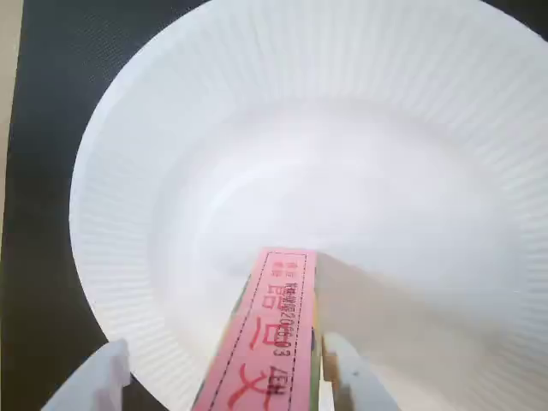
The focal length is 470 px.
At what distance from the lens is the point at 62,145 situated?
16.9cm

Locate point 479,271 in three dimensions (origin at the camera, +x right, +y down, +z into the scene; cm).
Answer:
(5.8, 2.3, 14.9)

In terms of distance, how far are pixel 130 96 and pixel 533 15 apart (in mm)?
134

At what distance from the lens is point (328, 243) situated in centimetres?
15.8

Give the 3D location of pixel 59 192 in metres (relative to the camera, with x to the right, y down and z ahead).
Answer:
(-0.108, -0.005, 0.178)

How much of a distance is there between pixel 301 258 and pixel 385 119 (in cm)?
5.3

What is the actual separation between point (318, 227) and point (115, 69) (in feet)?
0.307

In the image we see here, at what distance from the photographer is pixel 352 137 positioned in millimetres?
145

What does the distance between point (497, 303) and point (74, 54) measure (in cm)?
18.4

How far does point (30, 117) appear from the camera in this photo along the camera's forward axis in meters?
0.168

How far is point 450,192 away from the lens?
14.4 centimetres

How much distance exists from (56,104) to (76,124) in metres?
0.014

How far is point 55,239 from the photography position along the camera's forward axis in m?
0.188

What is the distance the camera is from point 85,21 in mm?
149

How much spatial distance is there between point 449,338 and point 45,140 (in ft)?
0.597

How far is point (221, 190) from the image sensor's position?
6.31 inches

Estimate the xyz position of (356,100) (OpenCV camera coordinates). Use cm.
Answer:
(1.5, -3.1, 13.9)

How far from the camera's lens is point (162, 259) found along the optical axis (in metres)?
0.169
